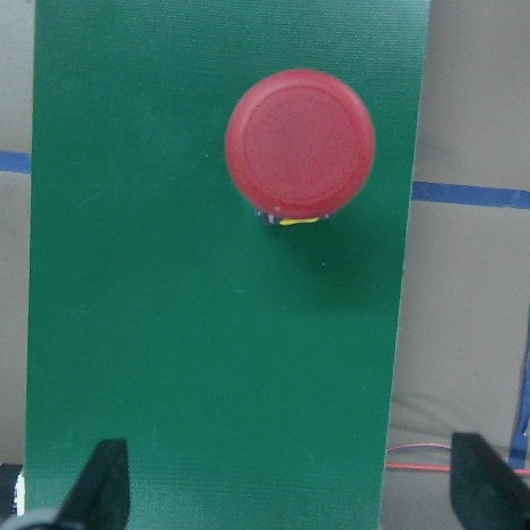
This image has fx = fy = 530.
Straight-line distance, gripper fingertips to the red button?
3.7 inches
